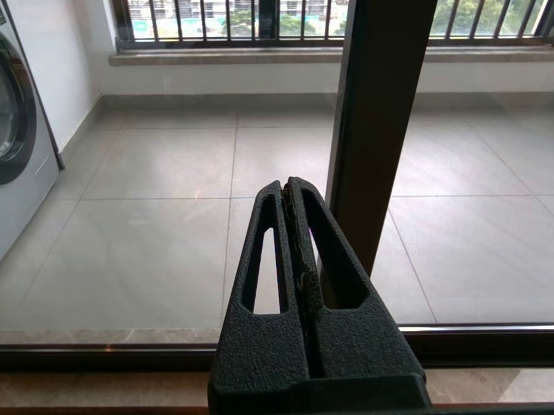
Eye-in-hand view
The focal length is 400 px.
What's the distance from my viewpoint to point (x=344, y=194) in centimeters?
69.4 centimetres
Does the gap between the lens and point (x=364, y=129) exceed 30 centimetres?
Yep
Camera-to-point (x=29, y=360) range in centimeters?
100.1 centimetres
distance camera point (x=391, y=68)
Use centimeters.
57.4 centimetres
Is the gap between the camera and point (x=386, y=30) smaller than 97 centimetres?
Yep
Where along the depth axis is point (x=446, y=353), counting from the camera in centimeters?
110.6 centimetres
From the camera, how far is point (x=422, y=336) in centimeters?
103.3 centimetres
